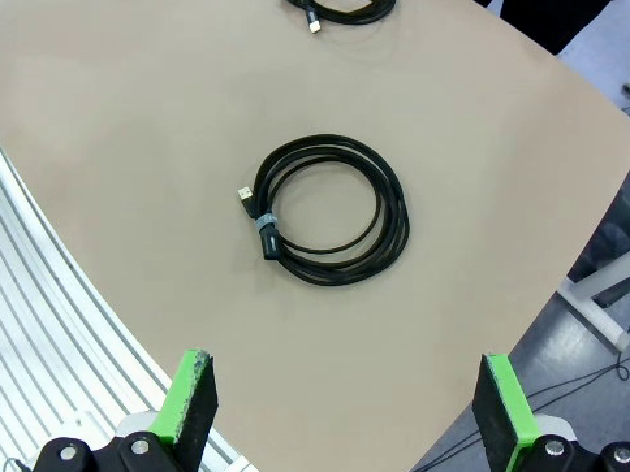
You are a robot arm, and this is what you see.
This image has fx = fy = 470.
Along the camera's viewing axis, the spot at (100, 265) is 18.1 inches out.
Along the camera's viewing axis, the spot at (414, 22) is 22.0 inches out.
Along the camera's viewing axis, the spot at (1, 208) is 25.6 inches out.
Along the camera's viewing axis, the spot at (229, 363) is 16.7 inches out.
